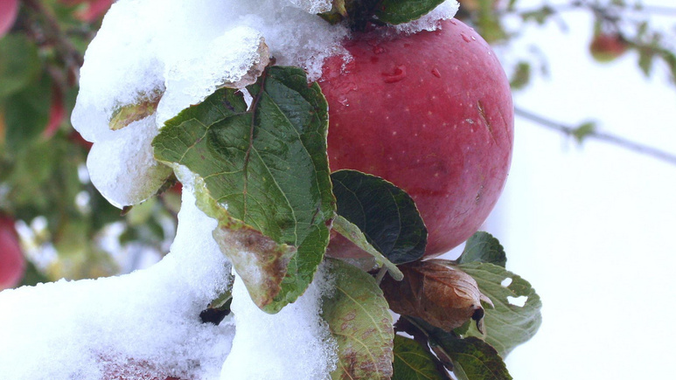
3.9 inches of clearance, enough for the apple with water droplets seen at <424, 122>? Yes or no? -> Yes
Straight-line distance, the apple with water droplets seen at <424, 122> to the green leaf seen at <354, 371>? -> ~3.7 inches
